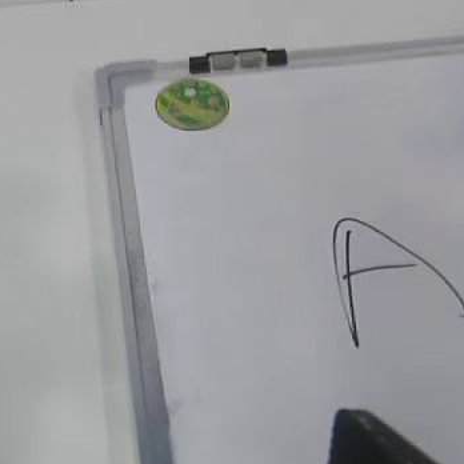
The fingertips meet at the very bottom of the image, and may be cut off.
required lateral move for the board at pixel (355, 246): Right.
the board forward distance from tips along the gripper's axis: 282 mm.
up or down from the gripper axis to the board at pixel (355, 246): Down.
